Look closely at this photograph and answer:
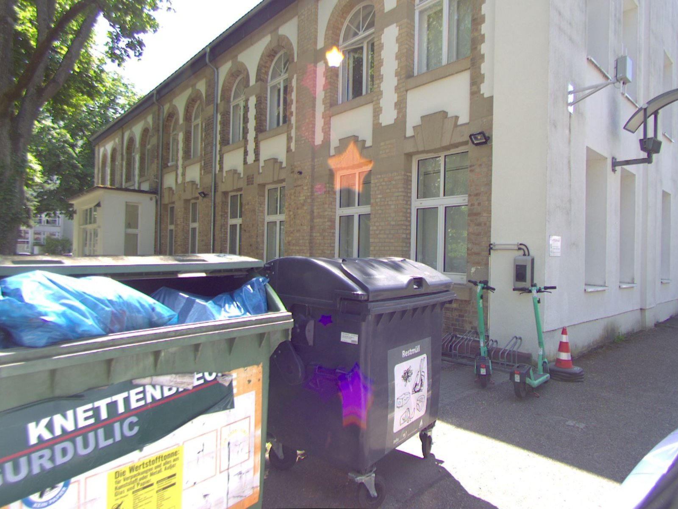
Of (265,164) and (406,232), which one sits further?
(265,164)

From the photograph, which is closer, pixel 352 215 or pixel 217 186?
pixel 352 215

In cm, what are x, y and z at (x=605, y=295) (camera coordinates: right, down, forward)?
(468, 70, 764)

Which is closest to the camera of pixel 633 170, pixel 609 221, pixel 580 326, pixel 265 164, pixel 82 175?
pixel 580 326

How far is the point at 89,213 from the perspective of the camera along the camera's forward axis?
1792 centimetres

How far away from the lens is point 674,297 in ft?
38.7

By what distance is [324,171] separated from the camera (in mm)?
9441

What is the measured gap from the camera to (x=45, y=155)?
27.9 metres

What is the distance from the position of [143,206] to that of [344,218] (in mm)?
10543

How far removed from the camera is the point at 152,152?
1715 cm

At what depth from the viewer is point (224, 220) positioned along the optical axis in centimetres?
1306

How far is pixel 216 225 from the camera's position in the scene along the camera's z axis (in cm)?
1314

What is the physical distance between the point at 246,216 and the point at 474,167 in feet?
22.7

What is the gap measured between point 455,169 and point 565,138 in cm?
197

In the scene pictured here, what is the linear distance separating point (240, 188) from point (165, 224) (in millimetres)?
5979

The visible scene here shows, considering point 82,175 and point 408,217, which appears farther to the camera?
point 82,175

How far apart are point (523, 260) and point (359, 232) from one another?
12.3 ft

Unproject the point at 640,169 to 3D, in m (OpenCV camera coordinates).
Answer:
(6.41, -1.76, 9.26)

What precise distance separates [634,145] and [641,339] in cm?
376

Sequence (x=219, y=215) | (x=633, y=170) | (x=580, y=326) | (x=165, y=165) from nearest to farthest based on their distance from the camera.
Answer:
(x=580, y=326) < (x=633, y=170) < (x=219, y=215) < (x=165, y=165)

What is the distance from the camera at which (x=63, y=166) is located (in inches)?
1087

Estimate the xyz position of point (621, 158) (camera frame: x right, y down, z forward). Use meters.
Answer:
(5.38, -1.77, 8.27)

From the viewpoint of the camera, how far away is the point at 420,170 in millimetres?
7901
